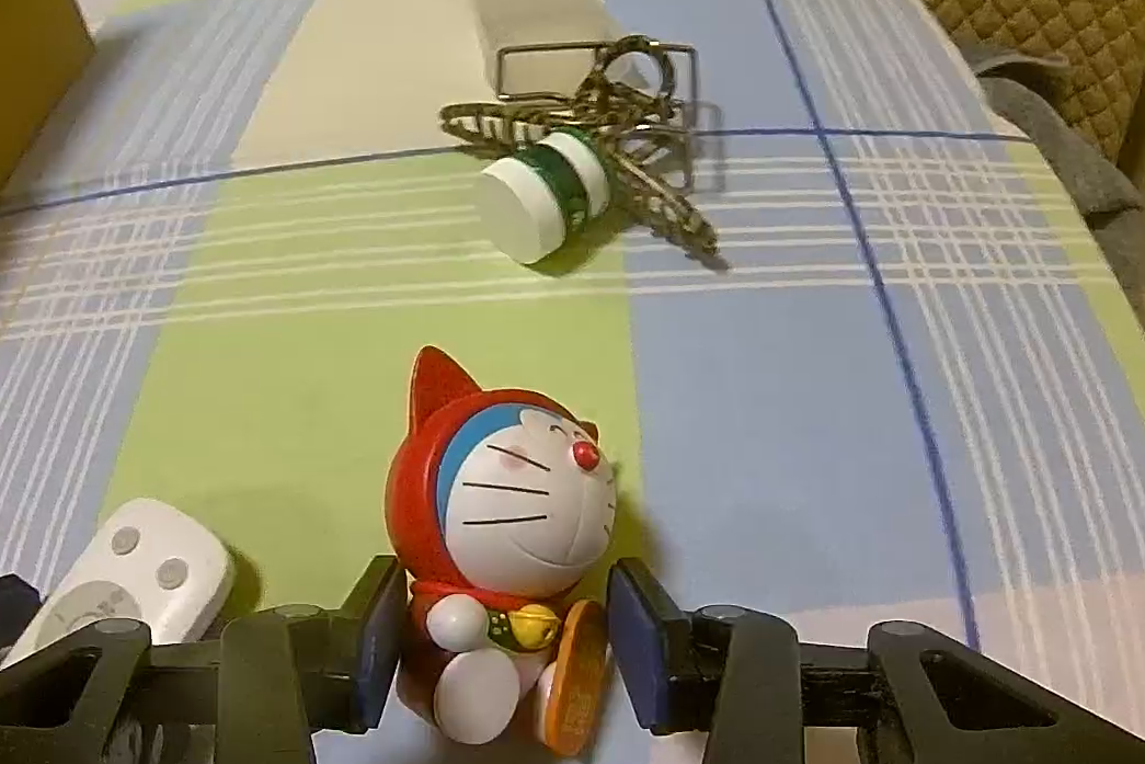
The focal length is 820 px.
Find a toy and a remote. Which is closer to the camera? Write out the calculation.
Toy: pixel (500, 485), depth ~ 12.8 cm
Remote: pixel (153, 569), depth ~ 18.0 cm
Compare the depths: 12.8 < 18.0
Closer to the camera: toy
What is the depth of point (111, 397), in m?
0.24
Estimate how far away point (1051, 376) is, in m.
0.20
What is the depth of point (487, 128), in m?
0.28
